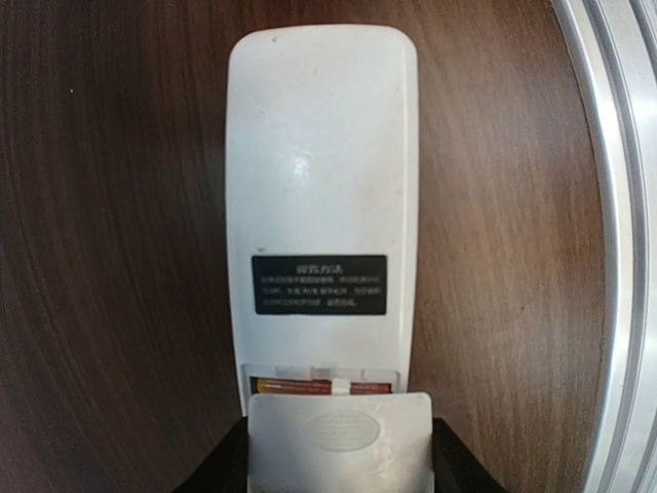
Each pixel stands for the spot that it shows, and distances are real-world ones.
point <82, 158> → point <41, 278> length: 62 mm
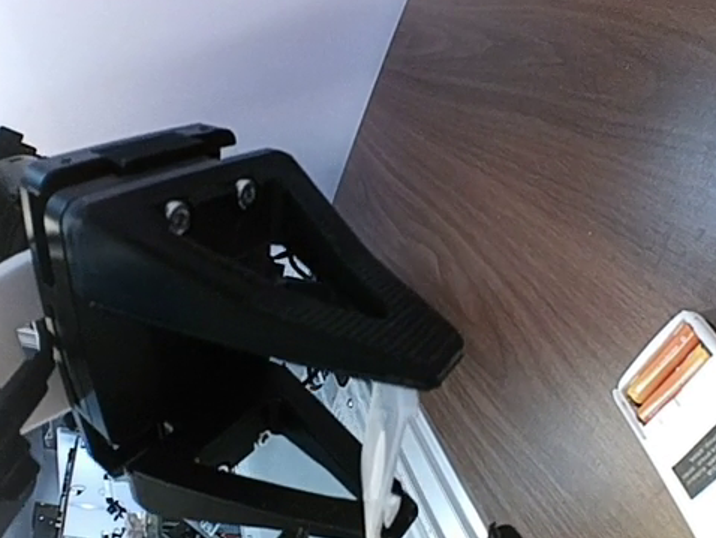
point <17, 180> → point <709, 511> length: 285 mm
